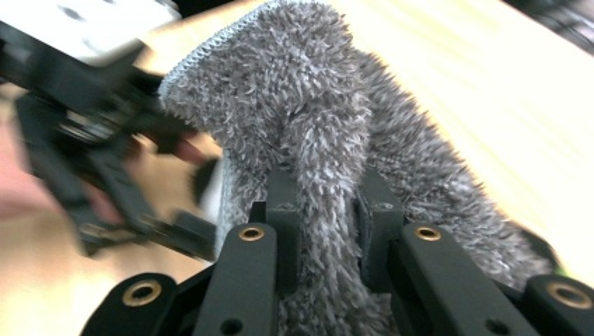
Operator: Work out how far pixel [14, 123] is from the camera's viewpoint. I need it in meters. Digits only.
Robot: 0.136
Operator: Need the closer of pixel [409, 238] and pixel [70, 74] to the camera.
Robot: pixel [409, 238]
Operator: What's the length of the vector from pixel [409, 238] to pixel [509, 203] (meters)? Digits only.
Robot: 0.216
Operator: Is pixel [427, 87] farther from the camera than pixel [509, 203]?
Robot: Yes.
Operator: what depth is pixel [341, 314] at
I need it in meters. Digits only.
Robot: 0.077
Operator: How far is pixel [551, 60] from where the picture was taken (meters)? Digits only.
Robot: 0.307
